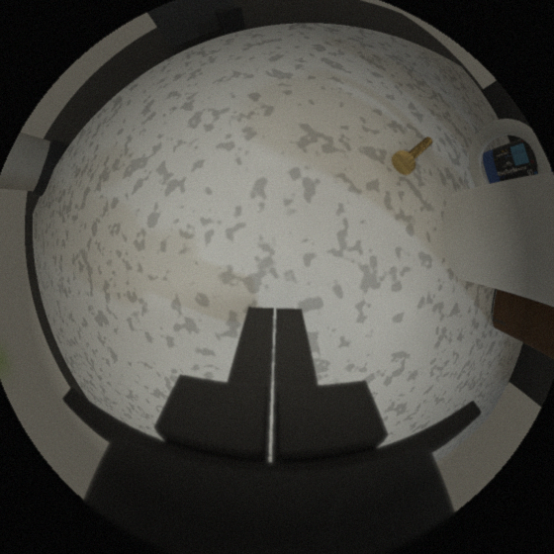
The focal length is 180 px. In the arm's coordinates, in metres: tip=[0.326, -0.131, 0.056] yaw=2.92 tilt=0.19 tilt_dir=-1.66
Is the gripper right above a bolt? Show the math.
Bolt: pixel (406, 160)
Where the gripper would land: (275, 317)
Offset right in the picture ≈ 0.068 m
Offset up in the picture ≈ 0.089 m
Picture right, in the arm's axes = (cos(yaw), sin(yaw)) = (cos(2.92), sin(2.92)) = (-0.976, 0.220)
Picture up, in the arm's axes = (-sin(yaw), cos(yaw)) = (-0.220, -0.976)
Move = offset right × picture right + offset up × picture up = 0.068 × (-0.976, 0.220) + 0.089 × (-0.220, -0.976) = (-0.086, -0.072) m
Target = tip + move = (0.326, -0.131) + (-0.086, -0.072) = (0.240, -0.203) m
Distance to move = √((-0.086)² + (-0.072)²) = 0.112 m
Lined up (within 0.02 m)? 0.112 ≥ 0.02, so no
